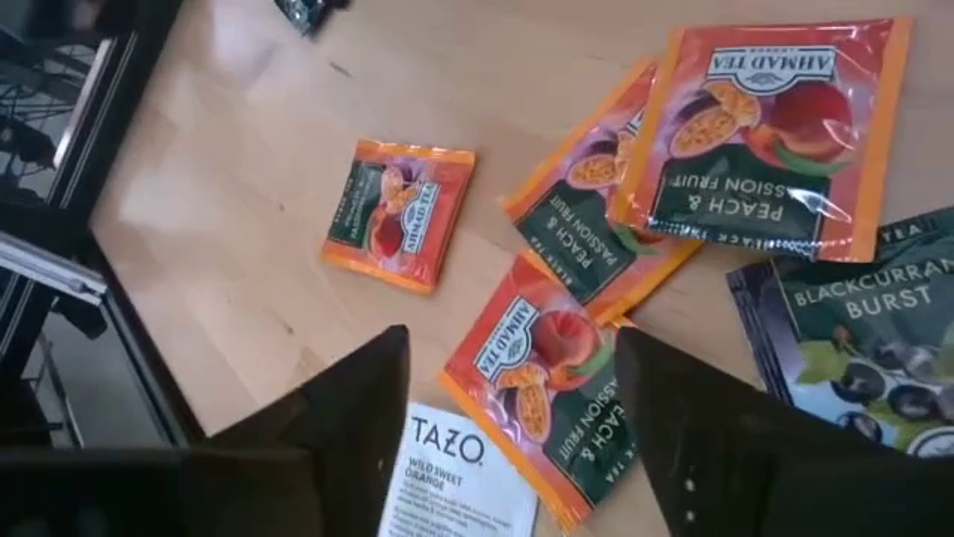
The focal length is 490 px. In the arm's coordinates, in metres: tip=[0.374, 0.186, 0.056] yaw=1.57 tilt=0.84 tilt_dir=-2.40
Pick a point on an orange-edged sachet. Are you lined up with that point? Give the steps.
Orange-edged sachet: at (406, 187)
Where the gripper would land if it went straight down: (620, 356)
Gap right in the image ≈ -0.094 m
Gap up in the image ≈ 0.078 m
Image right, in the arm's axes = (cos(yaw), sin(yaw)) = (cos(1.57), sin(1.57)) = (0.001, 1.000)
Image up, in the arm's axes = (-sin(yaw), cos(yaw)) = (-1.000, 0.001)
Move = gap right × image right + gap up × image up = -0.094 × (0.001, 1.000) + 0.078 × (-1.000, 0.001) = (-0.078, -0.094) m
Target = tip + move = (0.374, 0.186) + (-0.078, -0.094) = (0.296, 0.092) m
Distance to move = √((-0.078)² + (-0.094)²) = 0.122 m
Lined up (within 0.02 m)? 0.122 ≥ 0.02, so no
